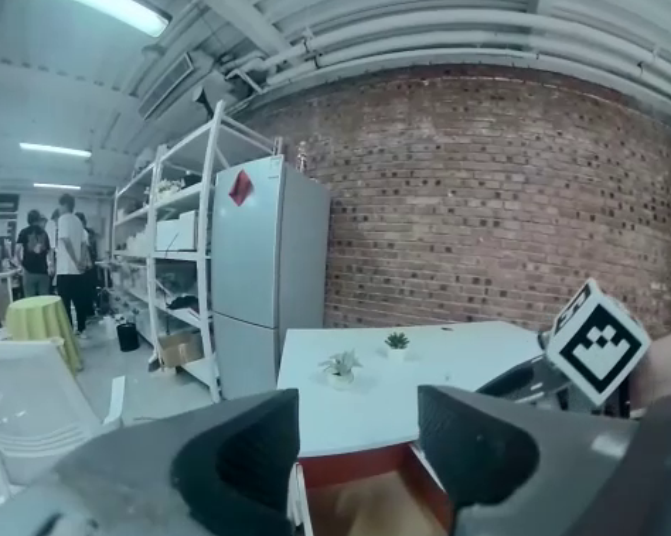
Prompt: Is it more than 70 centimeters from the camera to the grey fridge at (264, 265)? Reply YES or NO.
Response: YES

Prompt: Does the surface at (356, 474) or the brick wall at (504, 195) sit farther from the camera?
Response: the brick wall at (504, 195)

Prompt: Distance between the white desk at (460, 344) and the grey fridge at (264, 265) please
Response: 91.4 centimeters

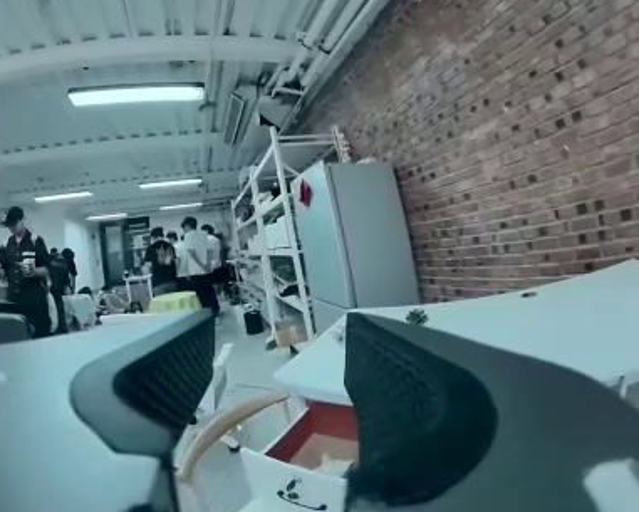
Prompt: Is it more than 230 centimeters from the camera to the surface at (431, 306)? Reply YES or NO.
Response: NO

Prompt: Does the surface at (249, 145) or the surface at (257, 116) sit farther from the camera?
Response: the surface at (249, 145)

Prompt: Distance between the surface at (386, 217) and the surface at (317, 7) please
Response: 169.1 centimeters

